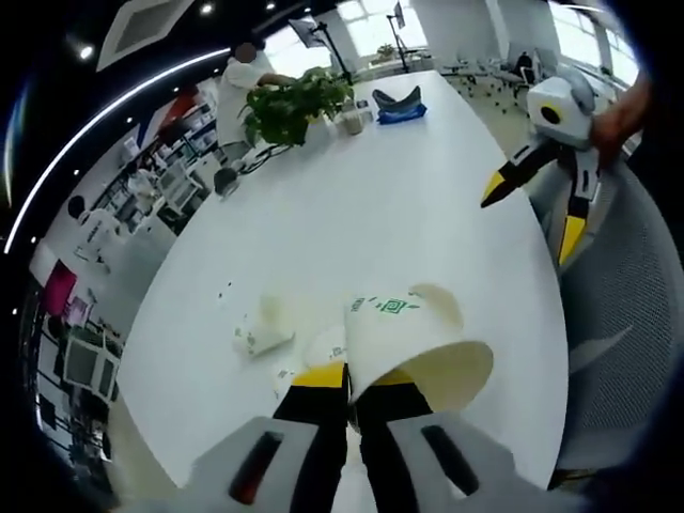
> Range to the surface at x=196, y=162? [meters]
2.412
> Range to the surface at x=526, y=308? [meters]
0.215
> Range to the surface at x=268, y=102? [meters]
0.545
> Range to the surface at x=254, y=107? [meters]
0.557
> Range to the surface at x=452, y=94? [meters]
0.743
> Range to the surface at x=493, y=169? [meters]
0.378
